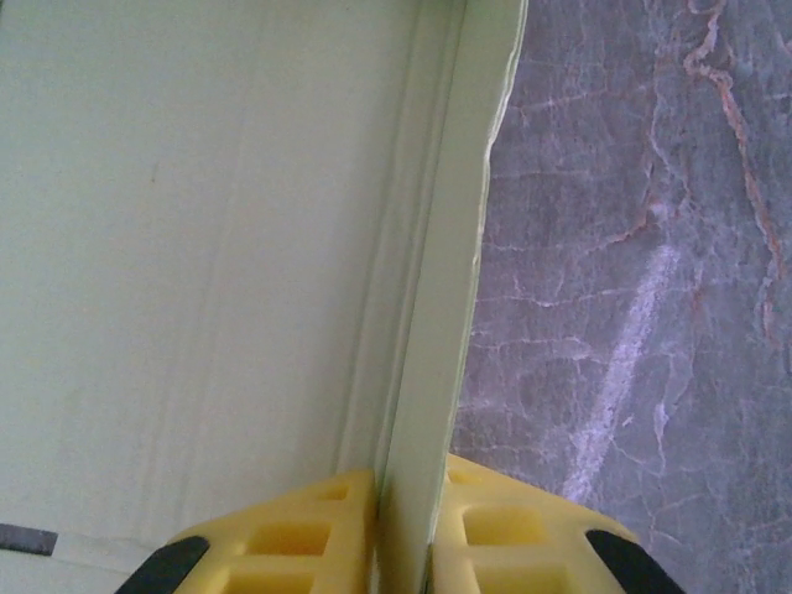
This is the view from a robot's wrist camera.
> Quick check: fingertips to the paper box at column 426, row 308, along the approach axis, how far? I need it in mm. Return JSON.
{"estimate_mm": 18}
